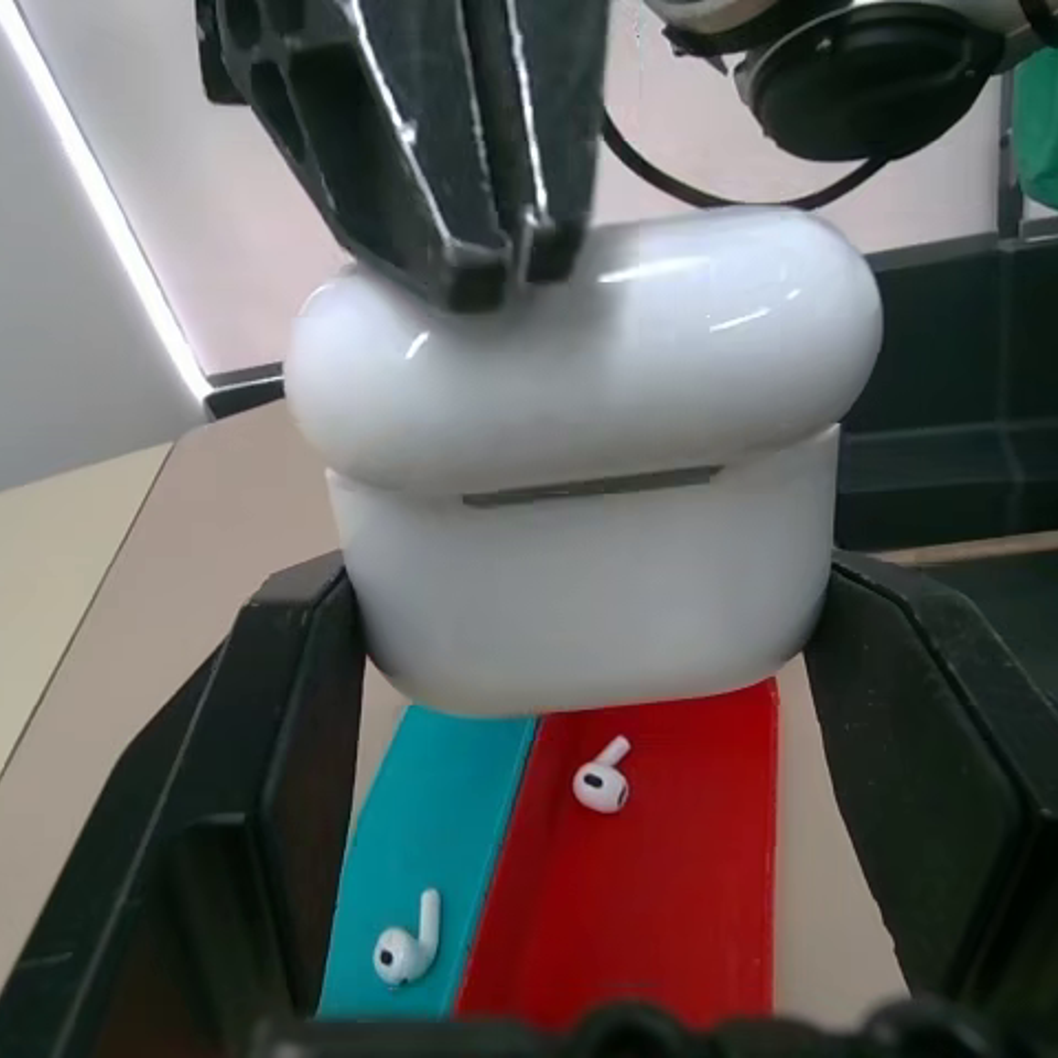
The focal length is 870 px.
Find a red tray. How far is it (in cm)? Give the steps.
Pixel: (613, 942)
Edges: (504, 852), (772, 857)
Size in pixels = sqrt((772 - 504)^2 + (857 - 852)^2) = 268 px
Real size ≈ 8.0 cm
Depth = focal length * real size / size in pixels = 870 * 8.0 / 268 = 26.0 cm
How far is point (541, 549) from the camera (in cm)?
8.2
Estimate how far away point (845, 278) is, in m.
0.070
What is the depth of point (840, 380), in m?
0.070
